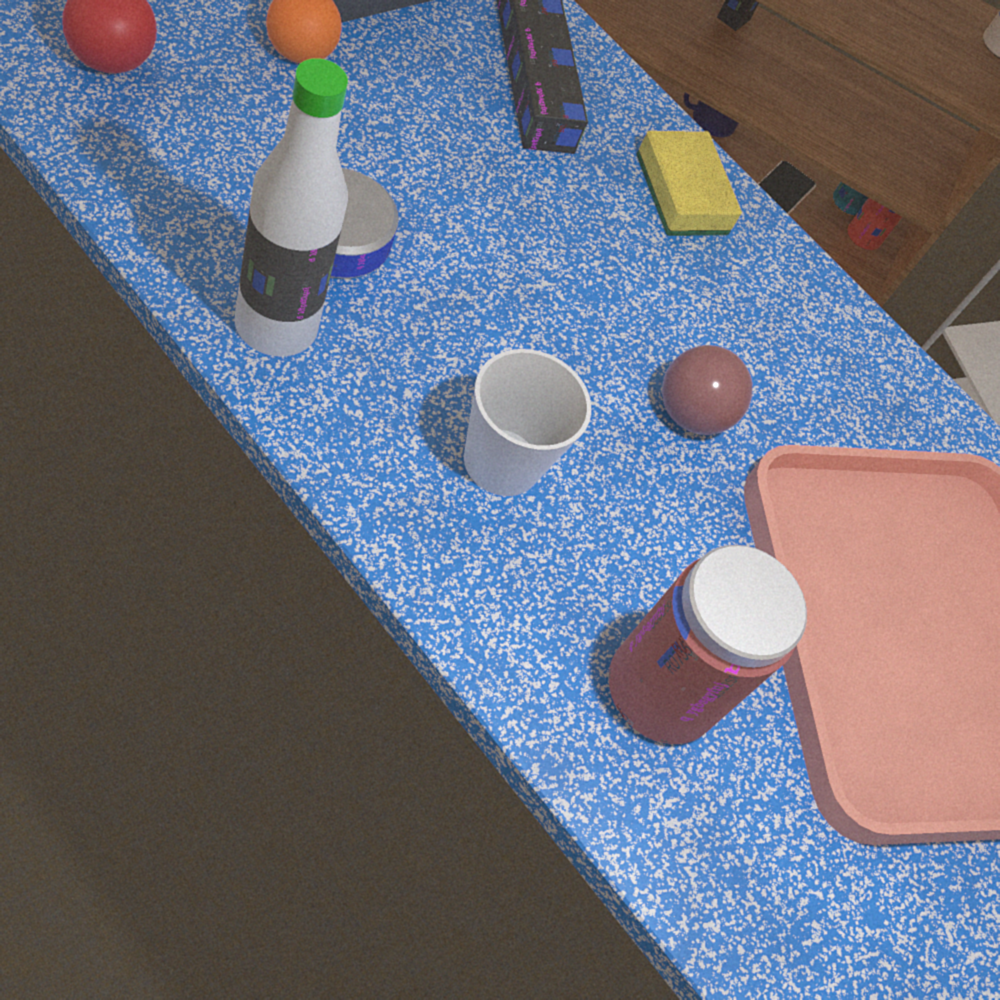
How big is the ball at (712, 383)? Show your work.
Real span: about 6.4 cm
Edges: (675, 421), (738, 358)
Span in pixels = sqrt((738 - 675)^2 + (421 - 358)^2) = 89 px
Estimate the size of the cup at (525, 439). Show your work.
Real span: about 9.9 cm
Edges: (517, 494), (540, 352)
Span in pixels = sqrt((540 - 517)^2 + (494 - 352)^2) = 144 px
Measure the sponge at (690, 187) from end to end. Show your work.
Real span: about 9.8 cm
Edges: (669, 131), (708, 235)
Span in pixels = sqrt((708 - 669)^2 + (235 - 131)^2) = 111 px
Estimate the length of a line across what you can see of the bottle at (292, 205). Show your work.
Real span: about 5.8 cm
Edges: (251, 200), (344, 213)
Span in pixels = sqrt((344 - 251)^2 + (213 - 200)^2) = 94 px
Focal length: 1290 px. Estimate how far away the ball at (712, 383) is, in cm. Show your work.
Depth = focal length * real span / span in pixels = 1290 * 6.4 / 89 = 92.8 cm
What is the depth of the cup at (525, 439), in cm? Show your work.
Depth = focal length * real span / span in pixels = 1290 * 9.9 / 144 = 88.7 cm
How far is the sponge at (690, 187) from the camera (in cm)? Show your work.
Depth = focal length * real span / span in pixels = 1290 * 9.8 / 111 = 113.9 cm
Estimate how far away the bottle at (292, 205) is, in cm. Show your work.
Depth = focal length * real span / span in pixels = 1290 * 5.8 / 94 = 79.6 cm
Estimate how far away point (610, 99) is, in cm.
114.6
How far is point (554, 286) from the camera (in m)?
1.017
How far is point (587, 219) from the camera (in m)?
1.063
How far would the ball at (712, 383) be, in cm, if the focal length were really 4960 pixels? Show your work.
Depth = focal length * real span / span in pixels = 4960 * 6.4 / 89 = 356.7 cm
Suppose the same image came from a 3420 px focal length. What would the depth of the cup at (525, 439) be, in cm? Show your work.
Depth = focal length * real span / span in pixels = 3420 * 9.9 / 144 = 235.1 cm
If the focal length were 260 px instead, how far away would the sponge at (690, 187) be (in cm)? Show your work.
Depth = focal length * real span / span in pixels = 260 * 9.8 / 111 = 23.0 cm
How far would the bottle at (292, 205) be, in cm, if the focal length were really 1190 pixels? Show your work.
Depth = focal length * real span / span in pixels = 1190 * 5.8 / 94 = 73.4 cm
